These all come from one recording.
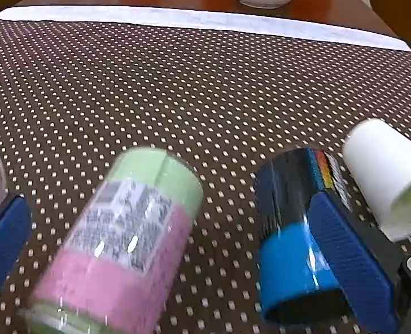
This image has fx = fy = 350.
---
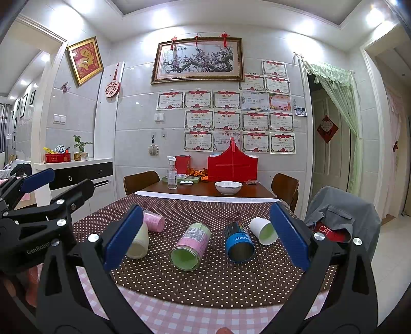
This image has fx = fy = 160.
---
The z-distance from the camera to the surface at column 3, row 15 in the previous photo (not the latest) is 582 millimetres.
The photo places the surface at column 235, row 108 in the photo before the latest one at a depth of 380 millimetres.
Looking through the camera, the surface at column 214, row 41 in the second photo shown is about 1391 millimetres away.
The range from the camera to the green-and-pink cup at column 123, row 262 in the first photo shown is 169 millimetres.
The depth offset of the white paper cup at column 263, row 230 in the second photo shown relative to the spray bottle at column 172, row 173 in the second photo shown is -643 millimetres.
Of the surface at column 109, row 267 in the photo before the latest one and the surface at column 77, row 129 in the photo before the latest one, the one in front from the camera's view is the surface at column 109, row 267 in the photo before the latest one.
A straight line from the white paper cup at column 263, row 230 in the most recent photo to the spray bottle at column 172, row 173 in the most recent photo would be 757 millimetres long.
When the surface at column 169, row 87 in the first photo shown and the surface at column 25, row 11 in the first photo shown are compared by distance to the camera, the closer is the surface at column 169, row 87 in the first photo shown.
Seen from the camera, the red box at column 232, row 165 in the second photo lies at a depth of 1278 millimetres.
